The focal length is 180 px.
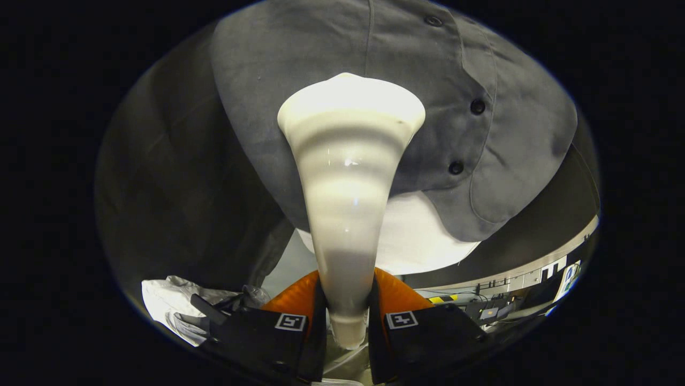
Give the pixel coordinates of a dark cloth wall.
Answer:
(171, 177)

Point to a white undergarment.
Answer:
(417, 236)

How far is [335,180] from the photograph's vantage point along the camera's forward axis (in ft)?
0.282

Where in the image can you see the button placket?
[476,107]

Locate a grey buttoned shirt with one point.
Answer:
[299, 69]
